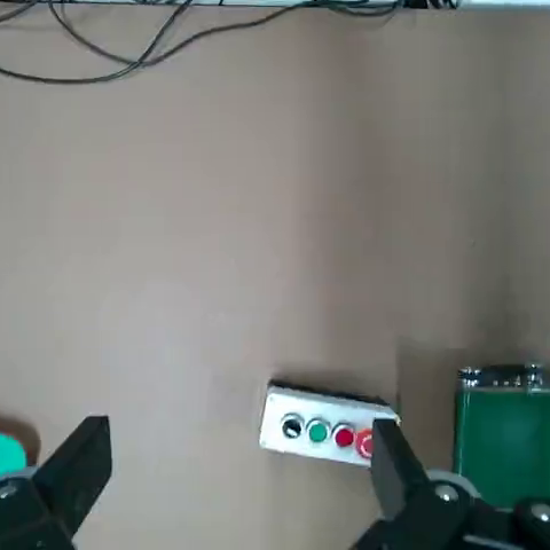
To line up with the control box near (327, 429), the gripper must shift right.
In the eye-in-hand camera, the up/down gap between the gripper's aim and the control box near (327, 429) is 182 mm down.
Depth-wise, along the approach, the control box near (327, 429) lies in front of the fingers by 378 mm.
